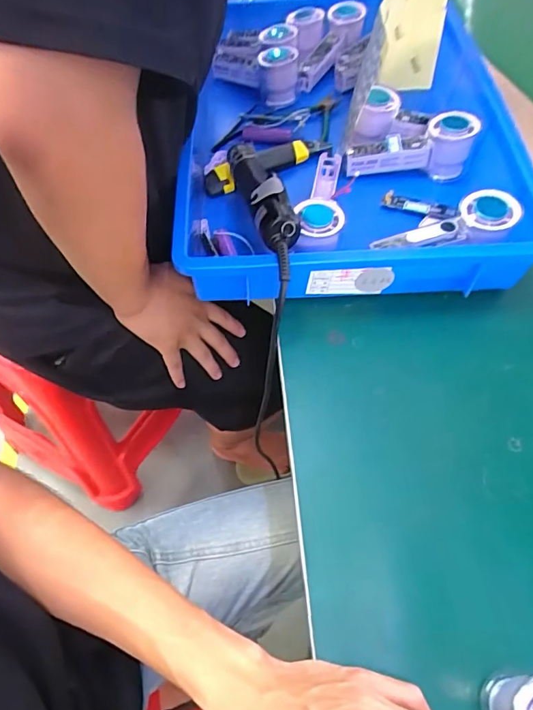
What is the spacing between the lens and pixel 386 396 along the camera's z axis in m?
0.459

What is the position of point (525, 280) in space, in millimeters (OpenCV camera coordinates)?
(271, -77, 527)

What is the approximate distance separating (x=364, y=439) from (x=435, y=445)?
62 millimetres

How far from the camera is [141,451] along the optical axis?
1.065 metres

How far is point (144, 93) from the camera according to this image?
338 mm

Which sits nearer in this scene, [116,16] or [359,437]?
[116,16]

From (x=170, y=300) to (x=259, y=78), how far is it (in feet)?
1.197

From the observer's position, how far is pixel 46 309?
1.736ft

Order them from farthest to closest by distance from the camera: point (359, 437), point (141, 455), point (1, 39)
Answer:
point (141, 455) > point (359, 437) > point (1, 39)

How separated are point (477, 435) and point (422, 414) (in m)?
0.049

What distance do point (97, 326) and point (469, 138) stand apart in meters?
0.485

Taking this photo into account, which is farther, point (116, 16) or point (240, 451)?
point (240, 451)

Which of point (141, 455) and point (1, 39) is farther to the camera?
point (141, 455)

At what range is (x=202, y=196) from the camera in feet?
1.974

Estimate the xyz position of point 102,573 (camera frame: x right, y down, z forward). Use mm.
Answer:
(-118, 158, 323)

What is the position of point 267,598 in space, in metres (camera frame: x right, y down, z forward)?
(0.001, 0.287, 0.542)

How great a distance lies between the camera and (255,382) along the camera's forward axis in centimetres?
68.4

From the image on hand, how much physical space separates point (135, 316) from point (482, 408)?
0.380 metres

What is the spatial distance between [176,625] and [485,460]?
29.2cm

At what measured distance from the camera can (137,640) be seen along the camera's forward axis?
0.310m

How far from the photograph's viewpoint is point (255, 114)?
0.682 meters

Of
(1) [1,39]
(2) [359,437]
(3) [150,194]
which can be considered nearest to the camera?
(1) [1,39]

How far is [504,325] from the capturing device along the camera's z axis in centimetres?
49.9
